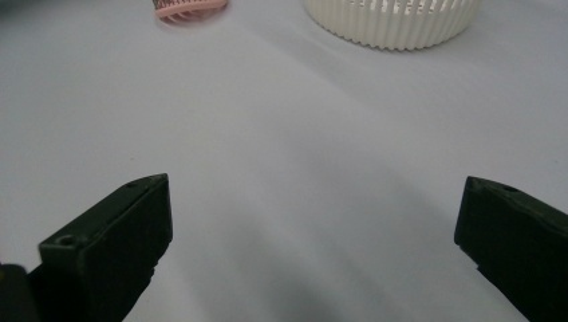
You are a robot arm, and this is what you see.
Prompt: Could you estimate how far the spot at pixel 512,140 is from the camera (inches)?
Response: 6.6 in, roughly.

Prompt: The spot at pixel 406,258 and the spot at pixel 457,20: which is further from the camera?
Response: It's the spot at pixel 457,20.

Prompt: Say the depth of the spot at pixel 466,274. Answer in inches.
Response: Close to 5.1 in.

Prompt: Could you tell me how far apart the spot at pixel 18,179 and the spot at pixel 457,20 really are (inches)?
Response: I get 12.6 in.

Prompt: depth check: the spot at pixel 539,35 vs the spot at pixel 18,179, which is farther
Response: The spot at pixel 539,35 sits farther back.

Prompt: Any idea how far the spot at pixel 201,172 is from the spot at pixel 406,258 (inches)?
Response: About 4.8 in, straight-line.

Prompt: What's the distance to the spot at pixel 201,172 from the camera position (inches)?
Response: Approximately 6.9 in.

